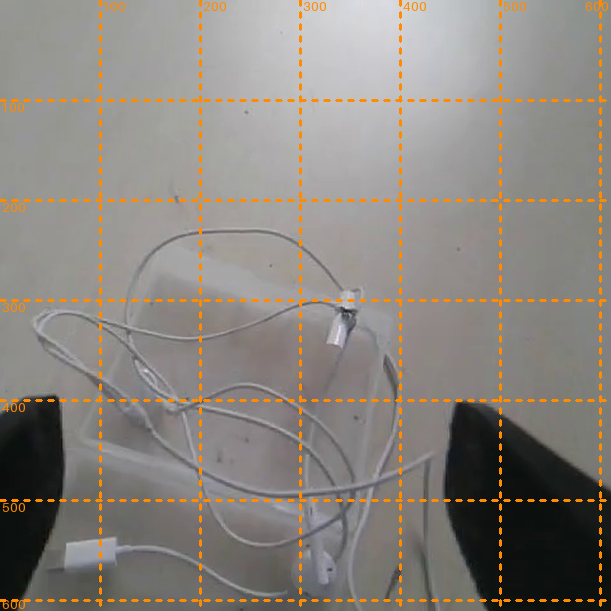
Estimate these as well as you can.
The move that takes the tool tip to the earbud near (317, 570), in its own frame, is 2 cm right, 12 cm down and 8 cm forward.
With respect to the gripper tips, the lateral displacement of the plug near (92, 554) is 6 cm left.
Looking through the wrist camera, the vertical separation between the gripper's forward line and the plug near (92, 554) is 10 cm down.
